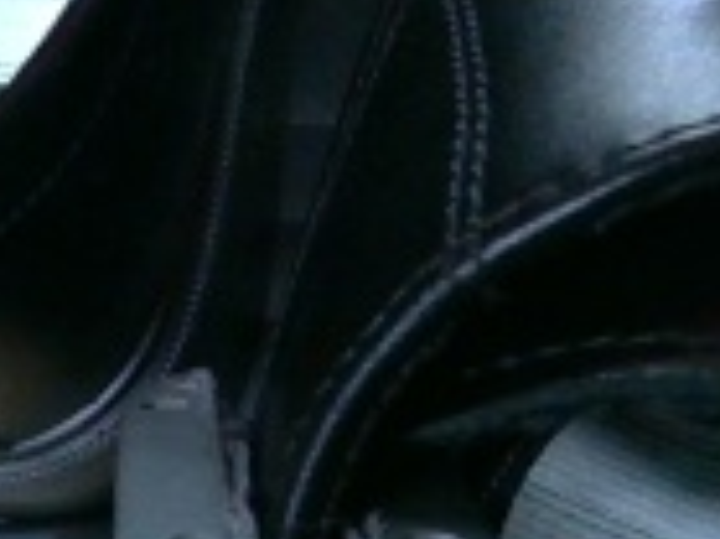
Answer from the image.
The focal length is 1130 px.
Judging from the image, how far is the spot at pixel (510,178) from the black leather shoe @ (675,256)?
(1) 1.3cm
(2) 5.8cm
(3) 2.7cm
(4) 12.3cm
1
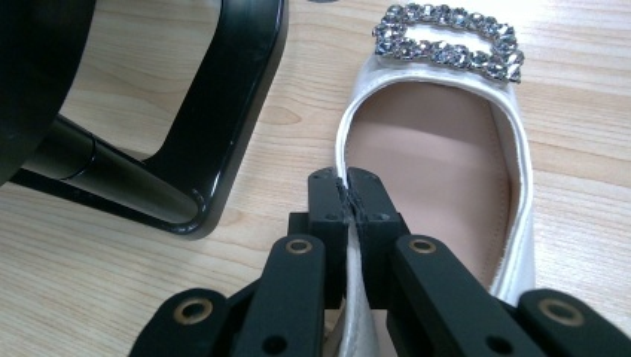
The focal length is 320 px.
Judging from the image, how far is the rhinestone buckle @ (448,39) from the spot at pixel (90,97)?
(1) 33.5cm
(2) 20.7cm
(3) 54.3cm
2
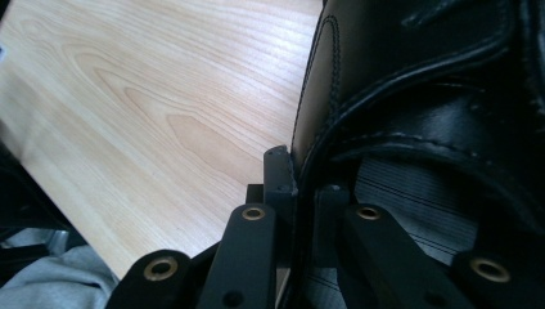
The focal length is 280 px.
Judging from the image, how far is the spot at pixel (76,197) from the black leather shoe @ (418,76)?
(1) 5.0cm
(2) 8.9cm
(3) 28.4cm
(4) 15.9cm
3
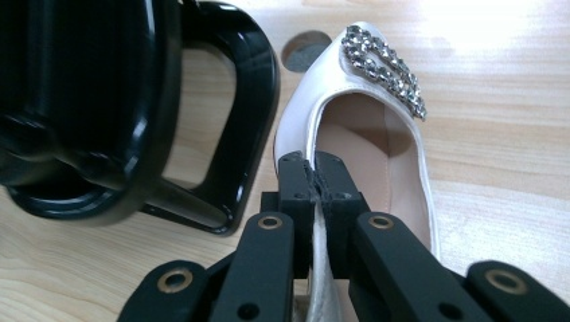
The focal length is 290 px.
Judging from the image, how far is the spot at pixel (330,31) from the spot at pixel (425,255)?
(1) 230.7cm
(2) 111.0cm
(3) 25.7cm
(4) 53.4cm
3
